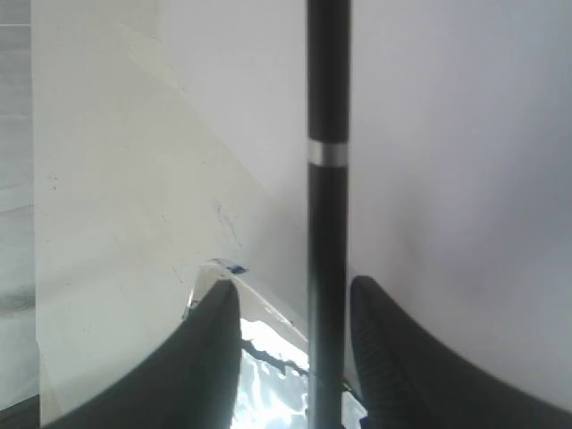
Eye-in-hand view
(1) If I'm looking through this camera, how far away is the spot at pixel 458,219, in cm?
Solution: approx. 12.1 centimetres
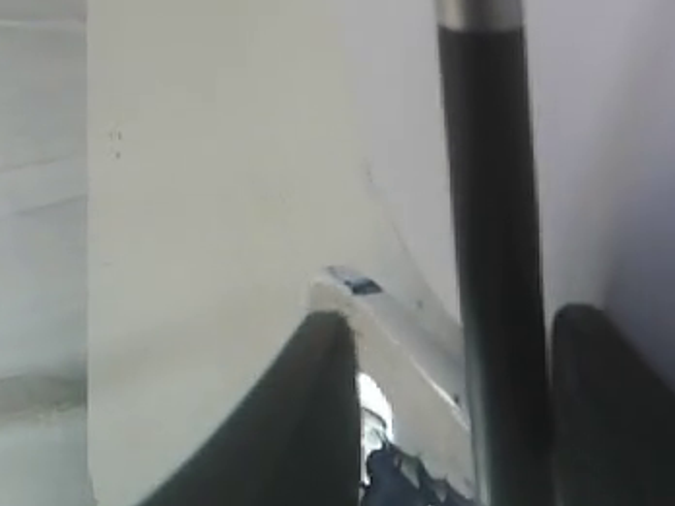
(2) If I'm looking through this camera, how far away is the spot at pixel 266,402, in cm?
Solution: approx. 9.9 centimetres
